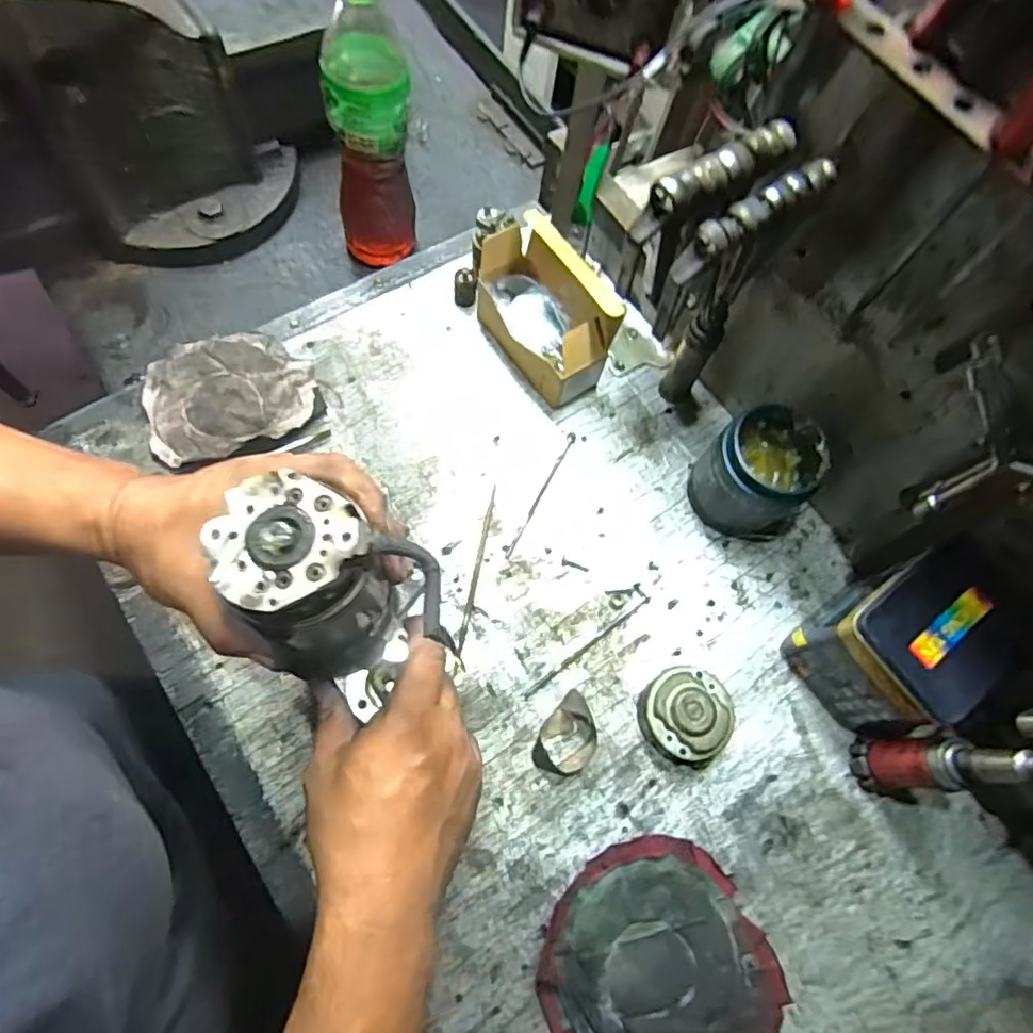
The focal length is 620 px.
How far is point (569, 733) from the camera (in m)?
0.50
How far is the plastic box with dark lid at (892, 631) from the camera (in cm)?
50.7
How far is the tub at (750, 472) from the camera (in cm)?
56.2
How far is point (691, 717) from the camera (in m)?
0.50
